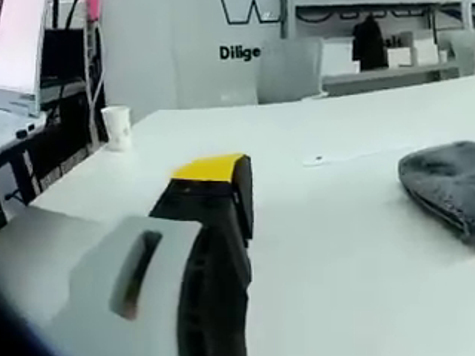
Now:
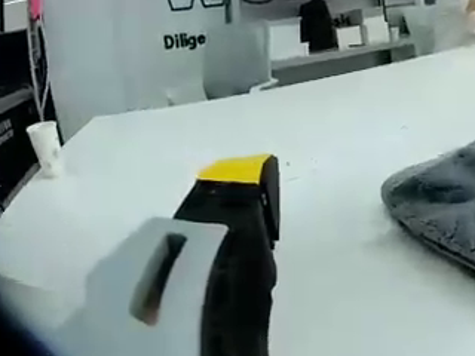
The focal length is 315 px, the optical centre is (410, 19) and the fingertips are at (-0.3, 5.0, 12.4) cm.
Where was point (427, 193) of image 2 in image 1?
[428, 167]
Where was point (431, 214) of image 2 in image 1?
[426, 179]
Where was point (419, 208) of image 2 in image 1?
[420, 176]
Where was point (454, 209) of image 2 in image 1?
[443, 178]
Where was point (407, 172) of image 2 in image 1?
[417, 153]
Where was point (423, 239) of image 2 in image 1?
[420, 200]
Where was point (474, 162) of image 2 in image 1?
[468, 150]
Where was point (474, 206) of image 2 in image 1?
[458, 177]
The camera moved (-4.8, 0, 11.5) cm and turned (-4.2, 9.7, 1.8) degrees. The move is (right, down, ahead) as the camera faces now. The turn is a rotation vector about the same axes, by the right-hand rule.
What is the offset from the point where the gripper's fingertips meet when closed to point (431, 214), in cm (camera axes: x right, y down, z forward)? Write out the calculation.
Same point in image 1: (426, 179)
Lens distortion: too large to triangulate
Depth ≈ 21.4 cm
Right of the camera ≈ 1.7 cm
Down from the camera ≈ 15.4 cm
From the fingertips = (right, down, depth) - fingertips = (1.7, 15.4, 21.4) - (-0.3, 5.0, 12.4) = (2.0, 10.4, 9.0) cm
Would the fingertips close on that exact spot? no
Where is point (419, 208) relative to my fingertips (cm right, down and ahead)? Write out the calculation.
Same point in image 1: (420, 176)
Lens distortion: too large to triangulate
Depth ≈ 22.6 cm
Right of the camera ≈ 0.8 cm
Down from the camera ≈ 15.6 cm
From the fingertips = (right, down, depth) - fingertips = (0.8, 15.6, 22.6) - (-0.3, 5.0, 12.4) = (1.1, 10.6, 10.2) cm
Would the fingertips close on that exact spot? no
